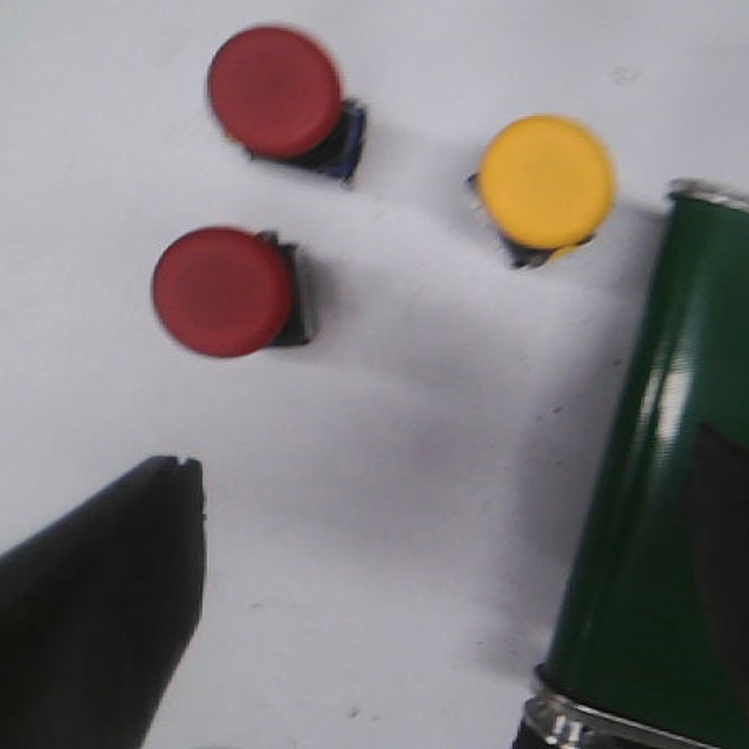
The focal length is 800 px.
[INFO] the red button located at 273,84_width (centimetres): 3.5
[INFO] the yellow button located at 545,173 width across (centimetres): 3.8
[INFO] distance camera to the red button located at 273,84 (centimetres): 22.5
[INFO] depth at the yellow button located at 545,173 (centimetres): 22.4
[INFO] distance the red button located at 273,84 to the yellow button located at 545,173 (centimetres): 8.0
